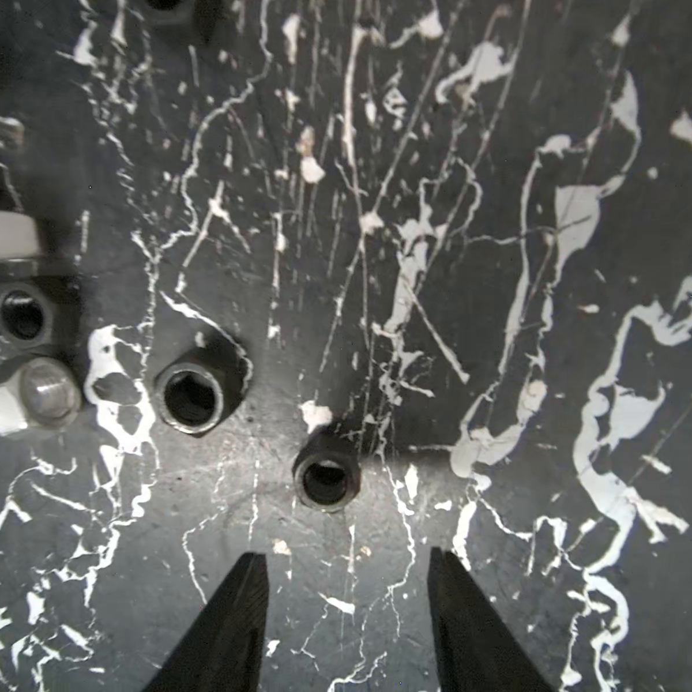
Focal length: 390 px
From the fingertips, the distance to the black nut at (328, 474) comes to 3.9 centimeters.
